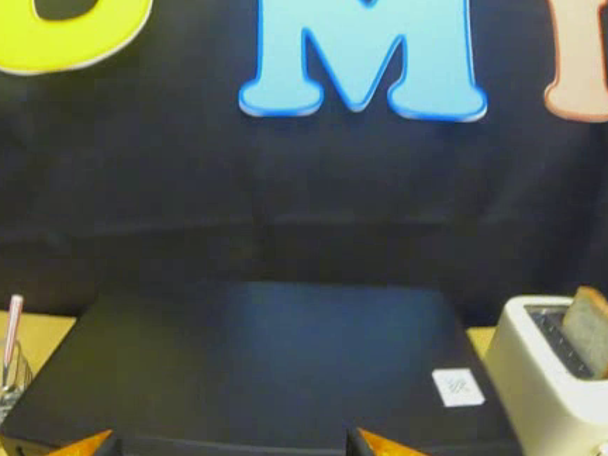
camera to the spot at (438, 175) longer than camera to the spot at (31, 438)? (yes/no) yes
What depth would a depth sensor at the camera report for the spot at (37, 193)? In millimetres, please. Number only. 585
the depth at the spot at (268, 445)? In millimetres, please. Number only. 229
